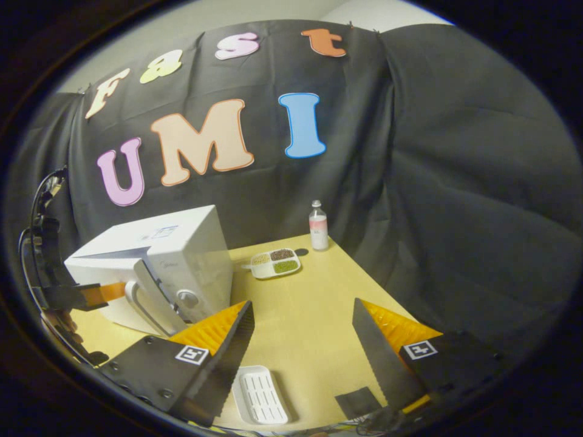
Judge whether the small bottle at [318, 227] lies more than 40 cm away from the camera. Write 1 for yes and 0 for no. 1
